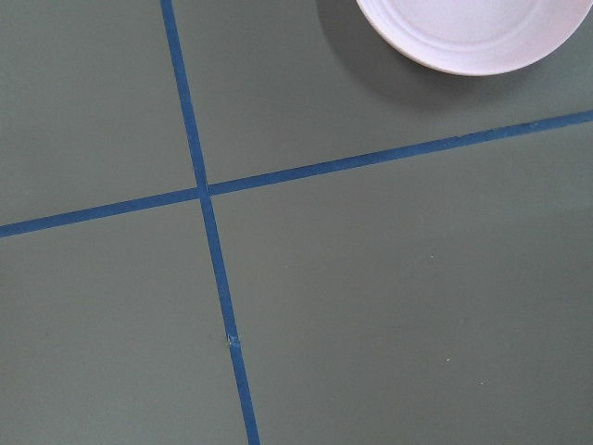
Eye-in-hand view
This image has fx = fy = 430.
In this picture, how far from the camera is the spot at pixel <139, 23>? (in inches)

14.9 inches

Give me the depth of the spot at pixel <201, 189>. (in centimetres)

38.1 centimetres

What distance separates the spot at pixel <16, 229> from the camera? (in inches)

14.8 inches

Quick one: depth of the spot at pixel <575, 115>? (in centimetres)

39.0 centimetres

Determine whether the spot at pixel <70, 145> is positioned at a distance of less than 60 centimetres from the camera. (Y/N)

Y

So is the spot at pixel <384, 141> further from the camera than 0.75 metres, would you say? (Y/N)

N

